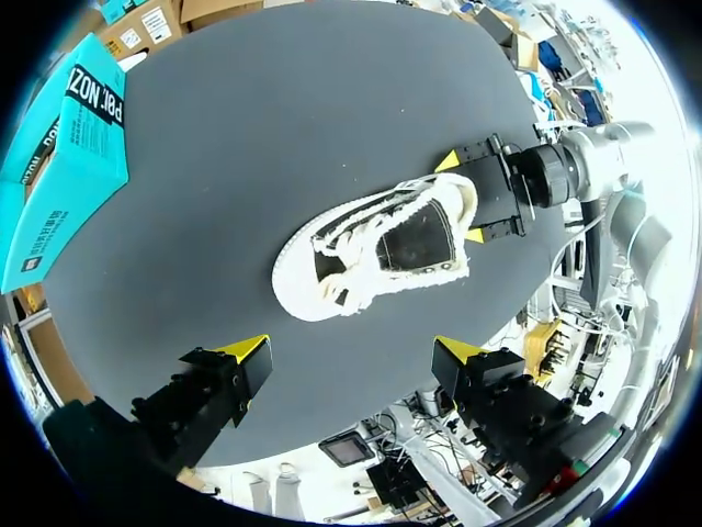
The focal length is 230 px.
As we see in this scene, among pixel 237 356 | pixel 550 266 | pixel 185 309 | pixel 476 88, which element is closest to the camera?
pixel 237 356

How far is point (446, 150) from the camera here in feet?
0.965

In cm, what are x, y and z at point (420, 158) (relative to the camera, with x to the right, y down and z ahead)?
(9.1, -13.3, 28.3)

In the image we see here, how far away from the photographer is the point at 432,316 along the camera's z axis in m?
0.316

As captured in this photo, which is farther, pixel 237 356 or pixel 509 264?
pixel 509 264

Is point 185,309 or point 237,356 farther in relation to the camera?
point 185,309

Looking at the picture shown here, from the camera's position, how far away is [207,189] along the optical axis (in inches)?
8.44

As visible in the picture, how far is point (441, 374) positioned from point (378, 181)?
23.0 centimetres

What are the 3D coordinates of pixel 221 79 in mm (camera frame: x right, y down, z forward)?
(-171, -230, 195)

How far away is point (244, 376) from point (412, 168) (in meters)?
0.289

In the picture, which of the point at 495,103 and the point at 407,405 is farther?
the point at 407,405

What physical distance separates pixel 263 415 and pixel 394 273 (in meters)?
0.278

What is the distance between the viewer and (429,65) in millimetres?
273

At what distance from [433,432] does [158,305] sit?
139.8cm

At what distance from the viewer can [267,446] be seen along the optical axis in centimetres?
26.6

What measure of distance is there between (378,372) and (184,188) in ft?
1.143

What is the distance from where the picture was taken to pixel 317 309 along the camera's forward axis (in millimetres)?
225

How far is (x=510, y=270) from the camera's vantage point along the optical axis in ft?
1.190

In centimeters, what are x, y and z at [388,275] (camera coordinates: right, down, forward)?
(3.0, 1.5, 19.5)

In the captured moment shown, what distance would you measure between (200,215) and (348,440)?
3.418 ft

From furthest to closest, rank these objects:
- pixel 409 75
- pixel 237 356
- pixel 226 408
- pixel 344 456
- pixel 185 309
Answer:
pixel 344 456
pixel 409 75
pixel 185 309
pixel 237 356
pixel 226 408

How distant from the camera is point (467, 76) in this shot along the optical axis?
0.298 m

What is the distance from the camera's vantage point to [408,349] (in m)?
0.312
